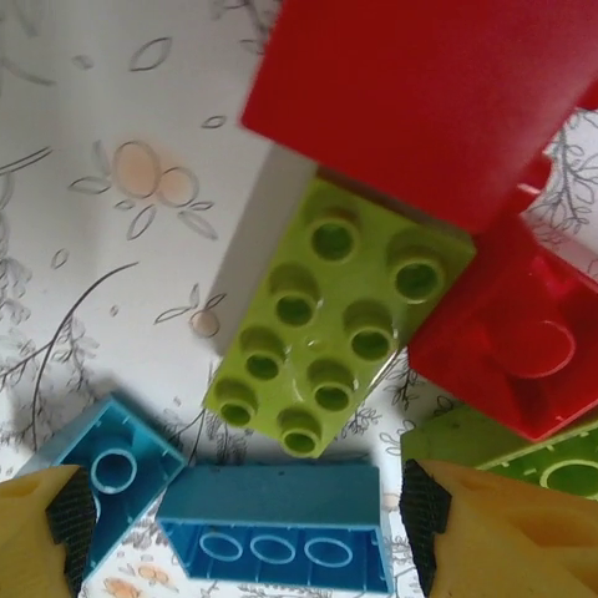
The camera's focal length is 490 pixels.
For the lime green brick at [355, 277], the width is 2.9 centimetres.
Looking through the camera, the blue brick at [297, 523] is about 12.5 centimetres away.
